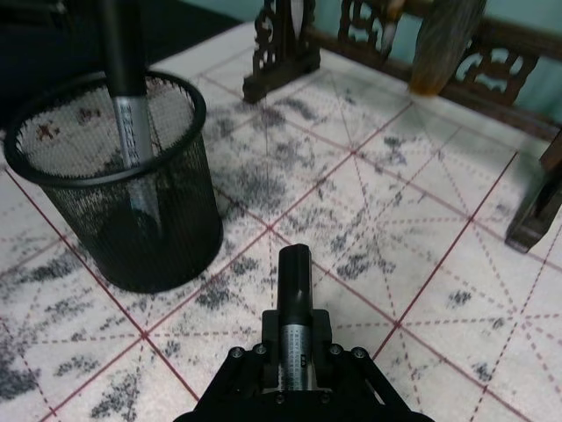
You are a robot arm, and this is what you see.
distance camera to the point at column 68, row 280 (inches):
8.4
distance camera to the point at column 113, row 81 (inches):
6.7
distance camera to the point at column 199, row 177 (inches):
7.1
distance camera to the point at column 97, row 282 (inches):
8.3
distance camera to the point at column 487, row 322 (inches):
7.7
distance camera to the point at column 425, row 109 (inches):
12.8
